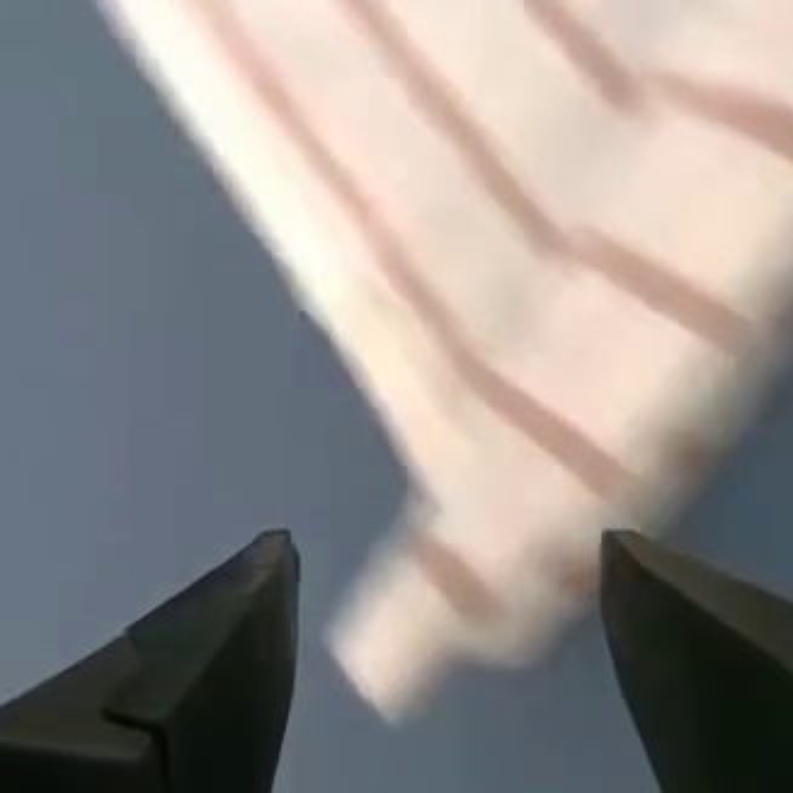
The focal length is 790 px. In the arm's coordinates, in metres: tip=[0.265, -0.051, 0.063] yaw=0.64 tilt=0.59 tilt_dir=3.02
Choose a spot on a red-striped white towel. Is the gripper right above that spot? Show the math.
Red-striped white towel: at (566, 190)
Where the gripper would land: (572, 542)
Error right in the image ≈ 0.001 m
Error up in the image ≈ 0.080 m
Image right, in the arm's axes = (cos(yaw), sin(yaw)) = (cos(0.64), sin(0.64)) = (0.802, 0.597)
Image up, in the arm's axes = (-sin(yaw), cos(yaw)) = (-0.597, 0.802)
Move = error right × image right + error up × image up = 0.001 × (0.802, 0.597) + 0.080 × (-0.597, 0.802) = (-0.047, 0.065) m
Target = tip + move = (0.265, -0.051) + (-0.047, 0.065) = (0.218, 0.014) m
Distance to move = √((-0.047)² + 0.065²) = 0.080 m
Lined up (within 0.02 m)? 0.080 ≥ 0.02, so no
